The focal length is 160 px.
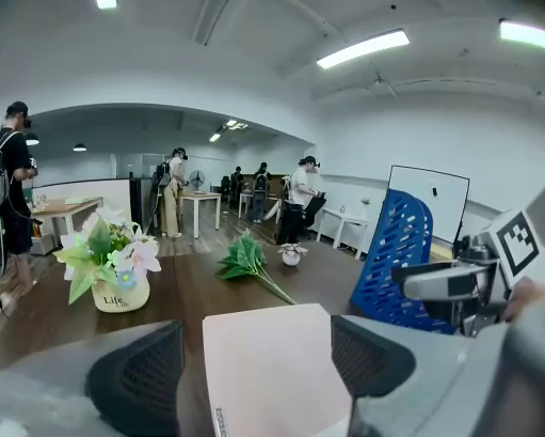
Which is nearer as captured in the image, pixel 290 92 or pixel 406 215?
pixel 406 215

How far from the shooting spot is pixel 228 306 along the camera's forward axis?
0.313 m

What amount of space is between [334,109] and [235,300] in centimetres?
403.2

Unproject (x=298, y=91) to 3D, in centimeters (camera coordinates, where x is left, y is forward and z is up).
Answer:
(-55.4, 290.7, 260.0)

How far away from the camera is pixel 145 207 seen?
223.7 cm

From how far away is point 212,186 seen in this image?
5478mm

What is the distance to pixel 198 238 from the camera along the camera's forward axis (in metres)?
2.515

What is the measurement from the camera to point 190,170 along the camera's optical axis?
497.4 cm

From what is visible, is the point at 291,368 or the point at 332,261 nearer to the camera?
the point at 291,368

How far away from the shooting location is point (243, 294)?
0.361 meters

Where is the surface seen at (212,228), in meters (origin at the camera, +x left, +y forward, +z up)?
(1.240, 3.207, -0.186)

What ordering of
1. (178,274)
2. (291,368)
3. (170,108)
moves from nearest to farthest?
(291,368) < (178,274) < (170,108)

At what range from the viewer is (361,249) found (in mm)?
2521

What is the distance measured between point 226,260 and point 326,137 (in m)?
3.692

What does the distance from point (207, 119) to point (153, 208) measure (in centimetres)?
405.2

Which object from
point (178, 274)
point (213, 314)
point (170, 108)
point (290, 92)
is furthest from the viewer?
point (290, 92)

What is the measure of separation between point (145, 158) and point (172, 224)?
3.663 m

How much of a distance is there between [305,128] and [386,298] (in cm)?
356.7

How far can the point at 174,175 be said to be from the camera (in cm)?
220.0

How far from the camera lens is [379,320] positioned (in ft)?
1.009

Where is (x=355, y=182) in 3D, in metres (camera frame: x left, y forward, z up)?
(-1.564, 2.899, 0.705)

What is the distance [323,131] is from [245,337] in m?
4.010

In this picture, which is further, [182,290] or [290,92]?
[290,92]
